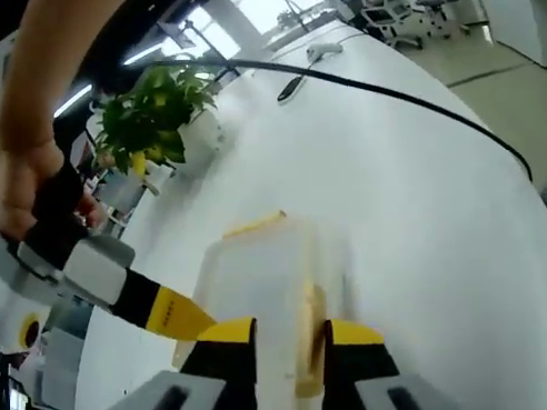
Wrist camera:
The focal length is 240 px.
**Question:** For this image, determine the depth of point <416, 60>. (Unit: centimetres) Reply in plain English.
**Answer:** The camera sees point <416, 60> at a depth of 176 cm.

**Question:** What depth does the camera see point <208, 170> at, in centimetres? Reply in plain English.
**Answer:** Point <208, 170> is at a depth of 57 cm.

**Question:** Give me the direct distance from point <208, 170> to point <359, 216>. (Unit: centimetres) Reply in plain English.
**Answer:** As the crow flies, point <208, 170> to point <359, 216> is 44 cm.

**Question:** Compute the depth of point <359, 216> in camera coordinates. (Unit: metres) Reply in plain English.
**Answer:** Relative to the camera, point <359, 216> sits at a depth of 0.22 m.

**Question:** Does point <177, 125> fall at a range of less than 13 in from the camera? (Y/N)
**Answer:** N

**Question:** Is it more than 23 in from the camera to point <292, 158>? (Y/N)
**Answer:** N

